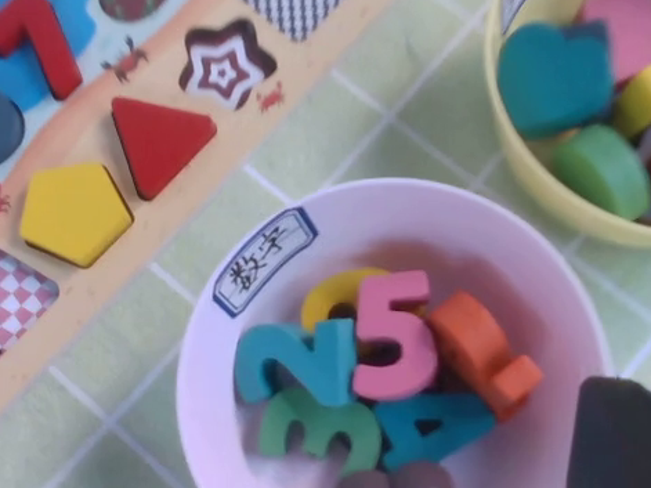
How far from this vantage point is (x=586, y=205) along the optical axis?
9.47 inches

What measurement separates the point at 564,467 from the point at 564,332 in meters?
0.038

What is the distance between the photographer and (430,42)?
314 millimetres

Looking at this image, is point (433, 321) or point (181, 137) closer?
point (433, 321)

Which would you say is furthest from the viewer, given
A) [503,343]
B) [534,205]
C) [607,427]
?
[534,205]

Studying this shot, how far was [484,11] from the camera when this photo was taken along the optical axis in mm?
316

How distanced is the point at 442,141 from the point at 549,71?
0.157 feet

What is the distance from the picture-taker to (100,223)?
0.293 metres

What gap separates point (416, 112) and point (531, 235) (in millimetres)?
84

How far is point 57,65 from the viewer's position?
1.025 feet

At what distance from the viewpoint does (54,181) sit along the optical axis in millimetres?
297

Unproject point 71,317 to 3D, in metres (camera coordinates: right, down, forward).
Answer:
(-0.088, 0.025, 0.291)

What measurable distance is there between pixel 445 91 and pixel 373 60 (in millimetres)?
29

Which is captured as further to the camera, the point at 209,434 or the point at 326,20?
the point at 326,20

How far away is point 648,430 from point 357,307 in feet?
0.544

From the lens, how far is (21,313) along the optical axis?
0.295 meters

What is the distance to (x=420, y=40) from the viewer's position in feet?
1.031

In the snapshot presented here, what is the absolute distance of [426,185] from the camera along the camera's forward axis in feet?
0.811

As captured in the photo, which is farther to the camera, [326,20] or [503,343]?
[326,20]

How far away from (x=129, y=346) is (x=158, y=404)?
2.3 centimetres

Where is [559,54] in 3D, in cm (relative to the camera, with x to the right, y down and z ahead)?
(7.4, -6.0, 26.9)

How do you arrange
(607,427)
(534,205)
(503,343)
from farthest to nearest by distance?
(534,205), (503,343), (607,427)

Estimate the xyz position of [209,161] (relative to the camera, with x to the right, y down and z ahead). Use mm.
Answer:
(-42, -30, 303)
